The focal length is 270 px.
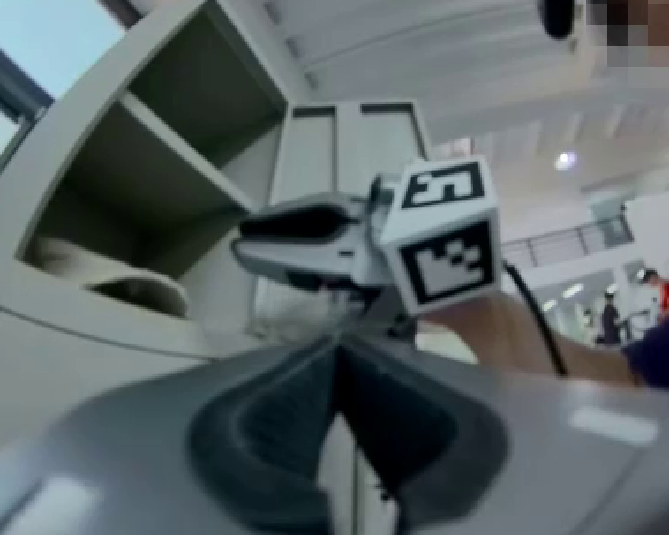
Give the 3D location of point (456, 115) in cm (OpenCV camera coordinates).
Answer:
(75.7, -89.7, 135.4)

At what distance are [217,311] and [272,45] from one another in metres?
1.36

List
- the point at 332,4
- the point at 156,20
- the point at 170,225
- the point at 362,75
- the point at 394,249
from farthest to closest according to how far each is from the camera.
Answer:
the point at 362,75 → the point at 332,4 → the point at 170,225 → the point at 156,20 → the point at 394,249

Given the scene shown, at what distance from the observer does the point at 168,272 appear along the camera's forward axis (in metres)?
0.45

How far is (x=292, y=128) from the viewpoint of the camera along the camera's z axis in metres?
0.44

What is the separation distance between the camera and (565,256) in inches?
178.29

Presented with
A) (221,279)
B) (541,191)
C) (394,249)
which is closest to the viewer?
(394,249)

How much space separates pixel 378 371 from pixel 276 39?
1.58 m

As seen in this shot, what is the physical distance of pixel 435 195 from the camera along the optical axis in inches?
5.90

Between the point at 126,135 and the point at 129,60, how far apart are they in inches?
3.68

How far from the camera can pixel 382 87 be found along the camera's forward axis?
4.687ft

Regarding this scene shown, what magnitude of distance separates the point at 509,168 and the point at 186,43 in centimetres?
572.0

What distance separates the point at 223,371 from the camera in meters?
0.08

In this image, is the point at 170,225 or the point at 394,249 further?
the point at 170,225

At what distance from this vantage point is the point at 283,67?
3.721 feet

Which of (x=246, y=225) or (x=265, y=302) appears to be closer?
(x=246, y=225)

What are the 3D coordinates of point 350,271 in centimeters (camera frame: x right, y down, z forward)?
(1.0, 0.3, 17.7)

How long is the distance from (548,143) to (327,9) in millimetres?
4807

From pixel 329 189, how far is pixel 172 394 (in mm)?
357

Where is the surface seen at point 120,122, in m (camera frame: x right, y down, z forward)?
(-0.239, -0.146, 0.216)

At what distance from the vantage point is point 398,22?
1.00 m

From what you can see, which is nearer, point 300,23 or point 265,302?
point 265,302

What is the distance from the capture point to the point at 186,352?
0.754 feet
